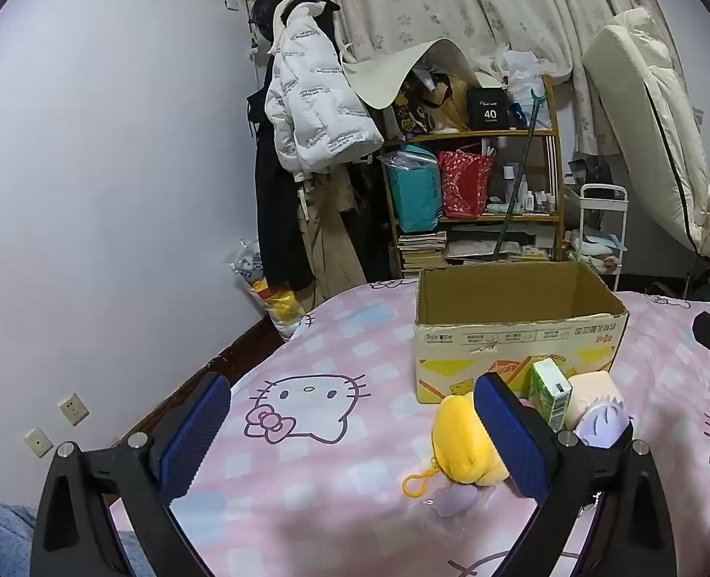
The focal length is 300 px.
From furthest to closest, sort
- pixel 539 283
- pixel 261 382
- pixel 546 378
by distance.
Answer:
1. pixel 261 382
2. pixel 539 283
3. pixel 546 378

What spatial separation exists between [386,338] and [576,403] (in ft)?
0.995

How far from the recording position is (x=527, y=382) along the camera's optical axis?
281 mm

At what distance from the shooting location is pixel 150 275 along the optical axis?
888mm

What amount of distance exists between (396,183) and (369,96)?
0.348m

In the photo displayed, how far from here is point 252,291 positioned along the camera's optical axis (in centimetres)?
118.3

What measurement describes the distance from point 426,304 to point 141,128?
1111mm

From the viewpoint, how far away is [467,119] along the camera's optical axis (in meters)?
0.959

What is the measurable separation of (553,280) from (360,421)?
0.322m

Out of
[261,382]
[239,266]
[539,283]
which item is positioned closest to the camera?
[539,283]

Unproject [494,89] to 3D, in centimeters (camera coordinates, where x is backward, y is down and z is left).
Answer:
(-83.1, -72.2, -50.7)

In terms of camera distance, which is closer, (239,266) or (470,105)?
(470,105)

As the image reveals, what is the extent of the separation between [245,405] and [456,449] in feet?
0.974

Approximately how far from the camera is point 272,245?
1102 millimetres

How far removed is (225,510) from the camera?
0.226 m

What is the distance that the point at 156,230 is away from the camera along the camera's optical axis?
89.3 centimetres

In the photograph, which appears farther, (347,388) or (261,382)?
(261,382)

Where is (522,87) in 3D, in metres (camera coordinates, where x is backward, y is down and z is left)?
(-0.775, -0.723, -0.603)

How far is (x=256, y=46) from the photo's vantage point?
3.603ft

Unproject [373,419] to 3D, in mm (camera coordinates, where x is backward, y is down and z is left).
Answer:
(-324, 151, -22)

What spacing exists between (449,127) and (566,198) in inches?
21.55

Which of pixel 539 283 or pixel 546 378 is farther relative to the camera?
pixel 539 283

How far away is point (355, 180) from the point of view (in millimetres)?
1234
